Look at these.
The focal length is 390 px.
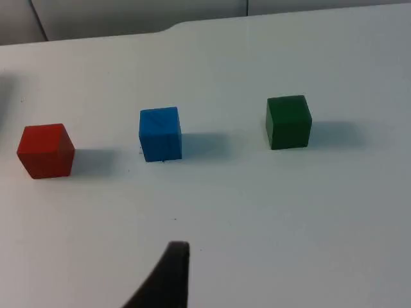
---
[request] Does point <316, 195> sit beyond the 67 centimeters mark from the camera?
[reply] No
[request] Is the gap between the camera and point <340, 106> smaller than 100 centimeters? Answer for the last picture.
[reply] Yes
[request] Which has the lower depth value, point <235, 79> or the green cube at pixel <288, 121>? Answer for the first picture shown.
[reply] For point <235, 79> versus the green cube at pixel <288, 121>, closer to the camera is the green cube at pixel <288, 121>.
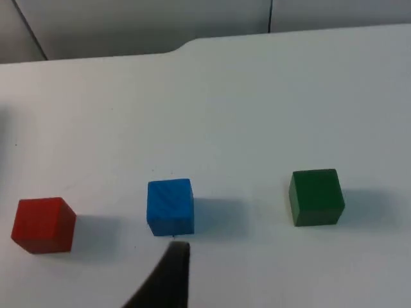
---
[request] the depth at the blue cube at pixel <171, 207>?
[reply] The depth of the blue cube at pixel <171, 207> is 43.3 centimeters.
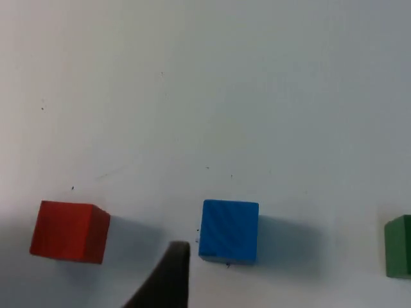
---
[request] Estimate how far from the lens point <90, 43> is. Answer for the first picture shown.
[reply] By my estimate, point <90, 43> is 72.2 centimeters from the camera.
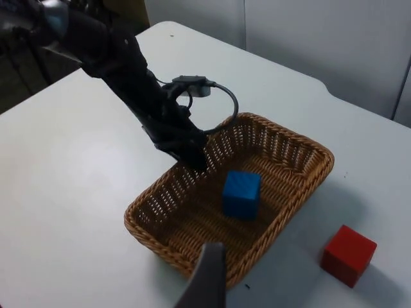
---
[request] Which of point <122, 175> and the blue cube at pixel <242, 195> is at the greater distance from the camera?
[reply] Given point <122, 175> and the blue cube at pixel <242, 195>, the farther one from the lens is point <122, 175>.
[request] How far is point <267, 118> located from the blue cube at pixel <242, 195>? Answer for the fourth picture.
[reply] Point <267, 118> and the blue cube at pixel <242, 195> are 25.3 centimeters apart.
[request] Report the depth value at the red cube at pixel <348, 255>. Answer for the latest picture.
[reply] The distance from the camera to the red cube at pixel <348, 255> is 50.0 centimeters.
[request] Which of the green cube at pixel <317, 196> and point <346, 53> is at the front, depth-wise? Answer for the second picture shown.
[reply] Between the green cube at pixel <317, 196> and point <346, 53>, the one more in the foreground is the green cube at pixel <317, 196>.
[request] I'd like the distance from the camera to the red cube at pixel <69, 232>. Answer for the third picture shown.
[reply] The camera's distance to the red cube at pixel <69, 232> comes out to 34.9 centimeters.
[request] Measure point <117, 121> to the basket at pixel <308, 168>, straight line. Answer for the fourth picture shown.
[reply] Going straight from point <117, 121> to the basket at pixel <308, 168> covers 39.5 centimeters.
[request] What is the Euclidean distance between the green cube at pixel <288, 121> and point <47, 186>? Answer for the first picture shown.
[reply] The estimated distance from point <47, 186> to the green cube at pixel <288, 121> is 31.8 centimeters.
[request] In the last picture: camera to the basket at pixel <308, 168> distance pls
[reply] The image puts the basket at pixel <308, 168> at a depth of 63.0 centimeters.
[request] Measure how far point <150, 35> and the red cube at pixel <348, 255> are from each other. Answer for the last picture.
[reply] The estimated distance from the red cube at pixel <348, 255> to point <150, 35> is 76.0 centimeters.
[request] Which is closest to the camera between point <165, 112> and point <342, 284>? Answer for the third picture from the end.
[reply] When point <165, 112> and point <342, 284> are compared by distance to the camera, the closer is point <342, 284>.
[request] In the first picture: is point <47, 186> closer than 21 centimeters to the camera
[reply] No
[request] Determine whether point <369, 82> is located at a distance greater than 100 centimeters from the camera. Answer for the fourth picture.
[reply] No
